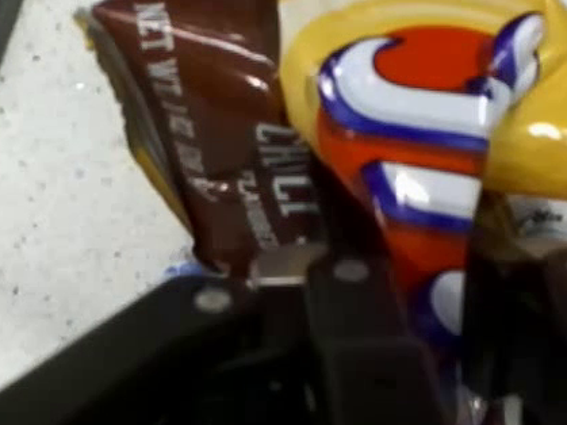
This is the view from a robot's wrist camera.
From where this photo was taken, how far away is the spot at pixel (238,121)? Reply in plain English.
That's 15.0 centimetres.
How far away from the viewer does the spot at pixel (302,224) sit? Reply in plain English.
Roughly 15.2 centimetres.
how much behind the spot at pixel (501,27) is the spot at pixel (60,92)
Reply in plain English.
Roughly 9.9 centimetres.
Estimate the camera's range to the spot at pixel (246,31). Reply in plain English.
14.9 centimetres from the camera.
